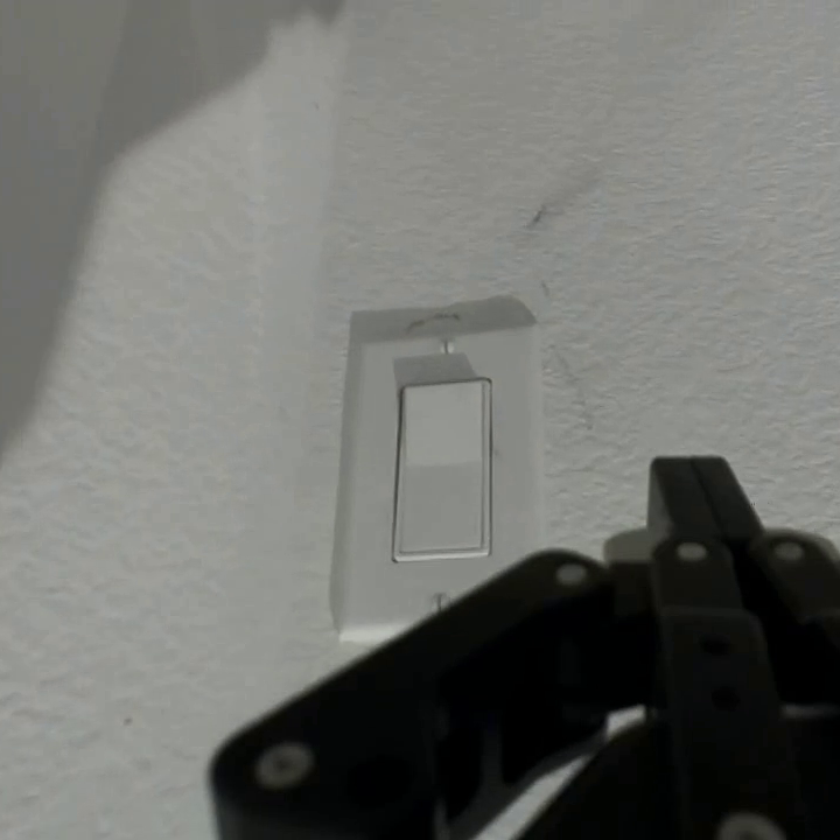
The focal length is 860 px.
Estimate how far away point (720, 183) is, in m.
0.335
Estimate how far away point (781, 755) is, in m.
0.078
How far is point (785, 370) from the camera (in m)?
0.294
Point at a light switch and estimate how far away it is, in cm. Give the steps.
Pixel: (445, 459)
Edges: (397, 470), (490, 470)
Apparent size = 490 − 397 = 93 px
Real size ≈ 3.3 cm
Distance from the camera = focal length × real size / apparent size = 860 × 3.3 / 93 = 30.5 cm
